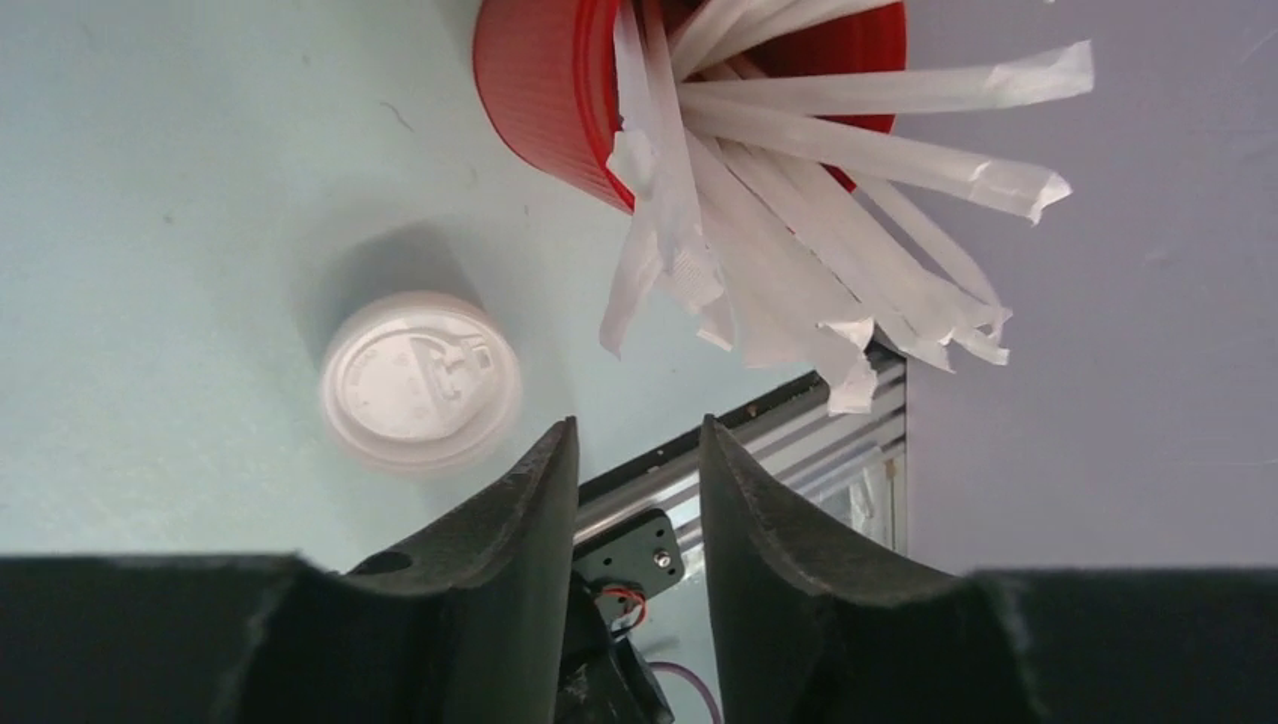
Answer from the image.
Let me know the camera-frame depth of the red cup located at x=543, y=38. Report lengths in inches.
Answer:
about 8.0 in
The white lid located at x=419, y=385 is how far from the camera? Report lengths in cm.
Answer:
about 31.5 cm
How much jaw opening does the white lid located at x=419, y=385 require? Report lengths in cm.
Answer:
about 9.0 cm
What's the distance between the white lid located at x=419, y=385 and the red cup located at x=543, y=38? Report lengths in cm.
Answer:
about 17.7 cm
